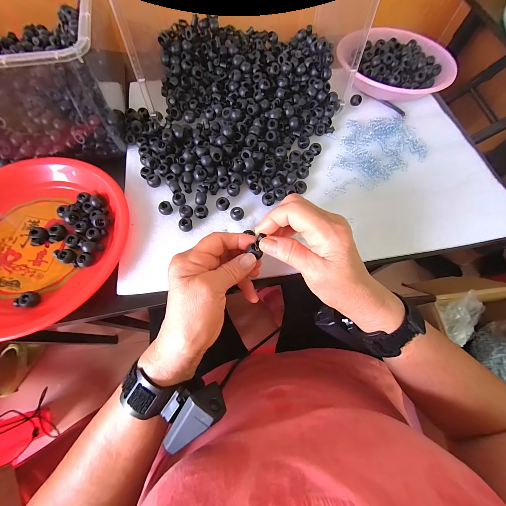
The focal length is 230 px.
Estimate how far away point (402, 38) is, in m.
0.388
